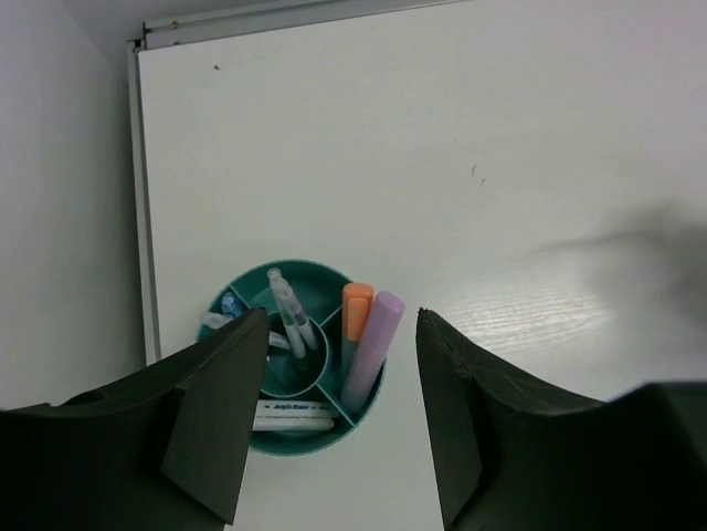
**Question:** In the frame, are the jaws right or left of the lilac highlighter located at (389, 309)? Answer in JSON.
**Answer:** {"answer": "left"}

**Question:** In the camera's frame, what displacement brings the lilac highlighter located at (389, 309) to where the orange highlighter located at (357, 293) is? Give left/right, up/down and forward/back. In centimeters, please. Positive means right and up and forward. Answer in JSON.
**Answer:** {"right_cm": -2.2, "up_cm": 0.9, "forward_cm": 2.3}

